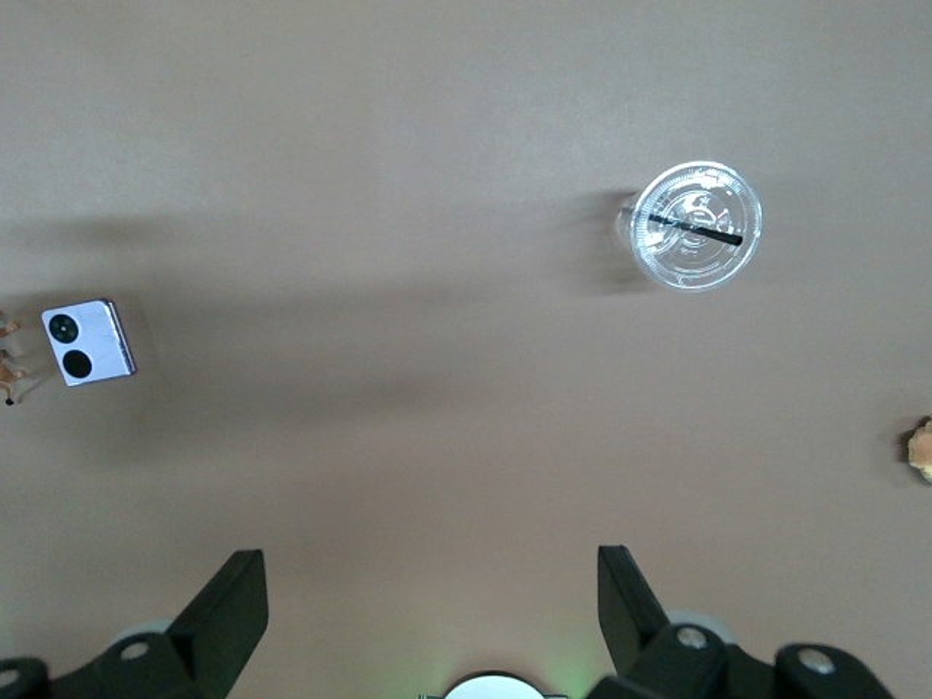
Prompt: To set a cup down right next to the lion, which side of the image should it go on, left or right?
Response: left

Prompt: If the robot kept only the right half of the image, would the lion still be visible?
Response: no

